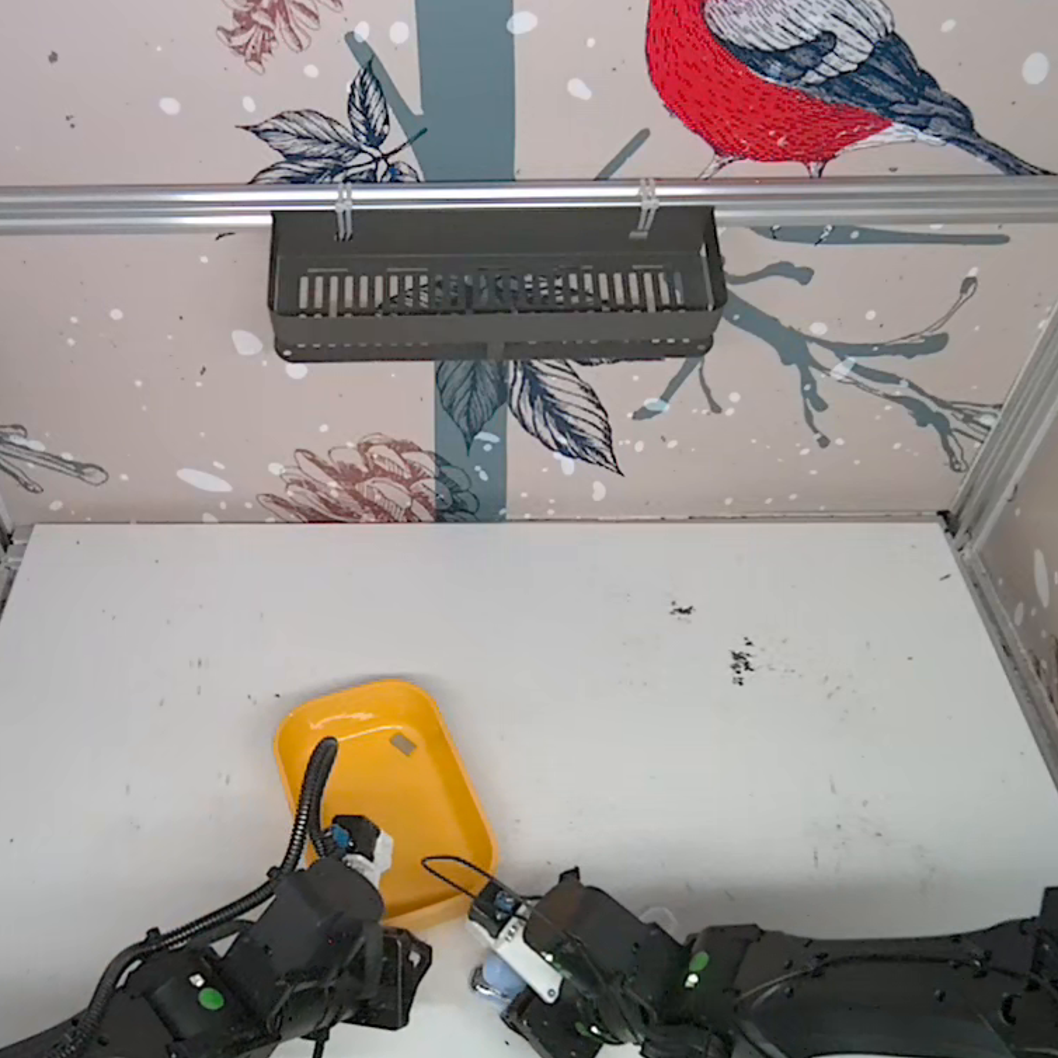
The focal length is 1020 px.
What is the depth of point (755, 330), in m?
1.083
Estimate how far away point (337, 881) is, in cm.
66.1
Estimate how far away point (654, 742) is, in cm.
105.7
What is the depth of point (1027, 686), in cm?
114.1
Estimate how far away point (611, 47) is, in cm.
87.9
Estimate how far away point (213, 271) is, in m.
1.020
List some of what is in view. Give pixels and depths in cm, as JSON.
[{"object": "black hanging wire basket", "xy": [491, 285], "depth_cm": 105.8}]
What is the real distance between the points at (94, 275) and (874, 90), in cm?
74.9
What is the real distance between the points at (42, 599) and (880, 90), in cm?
99.7
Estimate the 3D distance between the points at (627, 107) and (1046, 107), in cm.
36.4
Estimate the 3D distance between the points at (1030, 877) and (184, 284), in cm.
99.8
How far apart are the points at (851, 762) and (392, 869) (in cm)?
52.3
